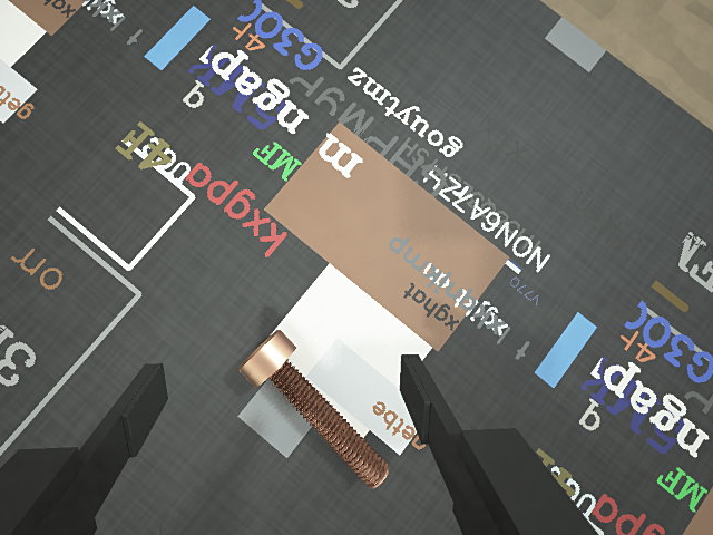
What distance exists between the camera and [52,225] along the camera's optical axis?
10.08 inches

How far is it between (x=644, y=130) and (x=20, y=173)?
1.599ft

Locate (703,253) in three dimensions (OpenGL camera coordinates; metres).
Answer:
(0.266, 0.011, -0.327)

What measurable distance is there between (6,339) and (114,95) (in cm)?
19.6

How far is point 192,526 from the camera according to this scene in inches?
9.80

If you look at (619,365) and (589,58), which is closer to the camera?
(619,365)

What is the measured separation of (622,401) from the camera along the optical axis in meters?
0.303

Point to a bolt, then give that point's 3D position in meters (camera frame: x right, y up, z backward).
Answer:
[313, 407], at (-0.030, -0.091, -0.243)

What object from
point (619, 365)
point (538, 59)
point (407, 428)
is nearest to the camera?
point (407, 428)

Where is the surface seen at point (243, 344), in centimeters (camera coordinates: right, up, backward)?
(-8.4, -5.6, -26.7)

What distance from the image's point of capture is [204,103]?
0.927 feet

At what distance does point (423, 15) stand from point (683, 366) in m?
0.339

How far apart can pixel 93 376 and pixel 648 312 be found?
41.5 centimetres

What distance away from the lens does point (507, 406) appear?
11.43 inches

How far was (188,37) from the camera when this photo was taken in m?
0.286

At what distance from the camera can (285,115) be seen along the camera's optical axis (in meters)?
0.291

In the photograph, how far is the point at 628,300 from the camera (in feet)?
1.028
